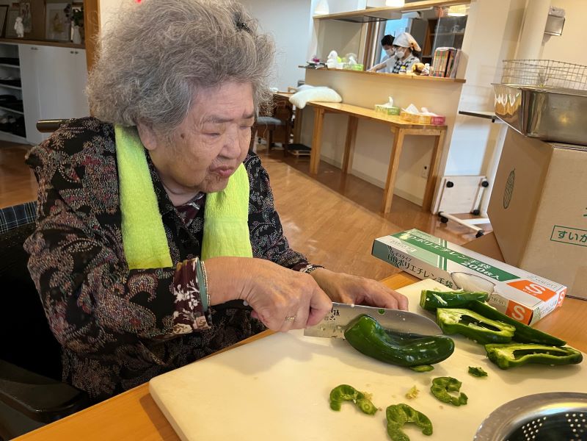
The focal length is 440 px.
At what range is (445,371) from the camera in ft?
2.35

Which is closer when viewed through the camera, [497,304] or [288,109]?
[497,304]

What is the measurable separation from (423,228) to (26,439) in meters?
3.28

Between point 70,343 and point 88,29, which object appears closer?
point 70,343

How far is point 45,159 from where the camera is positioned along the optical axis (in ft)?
2.66

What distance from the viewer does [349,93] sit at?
17.2 feet

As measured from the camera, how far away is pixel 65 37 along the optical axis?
5293 mm

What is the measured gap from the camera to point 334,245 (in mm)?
3027

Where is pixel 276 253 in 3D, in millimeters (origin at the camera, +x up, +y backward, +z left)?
(-84, -1100, 44)

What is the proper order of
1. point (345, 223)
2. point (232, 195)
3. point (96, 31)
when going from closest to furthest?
1. point (232, 195)
2. point (96, 31)
3. point (345, 223)

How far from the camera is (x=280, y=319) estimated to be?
0.70 metres

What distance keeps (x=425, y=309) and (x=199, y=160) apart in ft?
1.77

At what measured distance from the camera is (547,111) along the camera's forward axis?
1.00 metres

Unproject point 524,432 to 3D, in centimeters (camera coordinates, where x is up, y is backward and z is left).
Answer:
(-25, -50, -27)

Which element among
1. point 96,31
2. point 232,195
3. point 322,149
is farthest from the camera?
point 322,149

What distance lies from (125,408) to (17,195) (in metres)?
3.65

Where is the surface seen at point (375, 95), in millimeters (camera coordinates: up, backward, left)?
(1361, -4742, -890)

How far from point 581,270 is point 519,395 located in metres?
0.54

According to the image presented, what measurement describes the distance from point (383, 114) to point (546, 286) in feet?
11.5

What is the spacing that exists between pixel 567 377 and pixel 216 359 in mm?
586

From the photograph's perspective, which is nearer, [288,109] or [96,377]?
[96,377]

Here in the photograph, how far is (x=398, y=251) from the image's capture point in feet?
3.58

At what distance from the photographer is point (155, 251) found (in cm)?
87
